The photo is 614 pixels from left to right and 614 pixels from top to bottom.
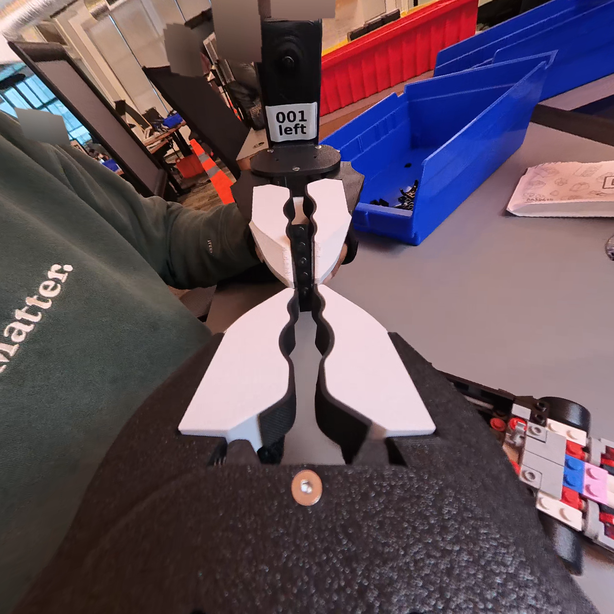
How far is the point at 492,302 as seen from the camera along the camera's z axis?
0.768 ft

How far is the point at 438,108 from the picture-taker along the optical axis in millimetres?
439

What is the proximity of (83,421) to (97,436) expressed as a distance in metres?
0.014

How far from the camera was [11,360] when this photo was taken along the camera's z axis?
0.524ft

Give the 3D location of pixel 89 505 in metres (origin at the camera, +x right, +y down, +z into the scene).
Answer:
(-0.043, 0.039, 0.050)

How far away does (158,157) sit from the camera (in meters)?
3.579

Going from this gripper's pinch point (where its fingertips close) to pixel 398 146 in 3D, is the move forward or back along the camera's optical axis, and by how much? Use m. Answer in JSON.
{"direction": "forward", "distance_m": 0.344}

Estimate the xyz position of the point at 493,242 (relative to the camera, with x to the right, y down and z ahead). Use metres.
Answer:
(0.204, -0.071, 0.282)

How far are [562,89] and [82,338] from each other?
78.0 cm

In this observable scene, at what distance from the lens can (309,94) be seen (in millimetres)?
185

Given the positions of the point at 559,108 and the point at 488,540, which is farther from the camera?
the point at 559,108

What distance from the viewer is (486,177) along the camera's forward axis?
1.164 ft

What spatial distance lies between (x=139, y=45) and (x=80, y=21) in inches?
34.00

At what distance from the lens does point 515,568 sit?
0.040 meters

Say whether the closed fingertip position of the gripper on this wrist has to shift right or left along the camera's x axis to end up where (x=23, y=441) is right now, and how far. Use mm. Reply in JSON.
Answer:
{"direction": "left", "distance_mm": 167}

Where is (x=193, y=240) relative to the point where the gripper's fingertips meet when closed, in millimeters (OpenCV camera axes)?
(-158, -85, 214)

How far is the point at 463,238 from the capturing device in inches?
11.85

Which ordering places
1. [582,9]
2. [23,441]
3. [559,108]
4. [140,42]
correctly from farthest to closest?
[140,42] > [582,9] > [559,108] > [23,441]

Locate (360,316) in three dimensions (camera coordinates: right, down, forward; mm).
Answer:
(22, 4, 105)

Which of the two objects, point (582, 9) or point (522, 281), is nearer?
point (522, 281)

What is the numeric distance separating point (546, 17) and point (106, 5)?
7039 millimetres

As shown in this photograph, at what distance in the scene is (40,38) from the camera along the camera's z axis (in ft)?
13.942

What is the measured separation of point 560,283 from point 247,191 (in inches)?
10.75

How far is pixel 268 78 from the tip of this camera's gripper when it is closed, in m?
0.152

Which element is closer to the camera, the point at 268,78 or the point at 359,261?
the point at 268,78

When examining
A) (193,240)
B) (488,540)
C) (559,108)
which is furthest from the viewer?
(559,108)

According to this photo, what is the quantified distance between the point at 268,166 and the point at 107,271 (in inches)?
7.08
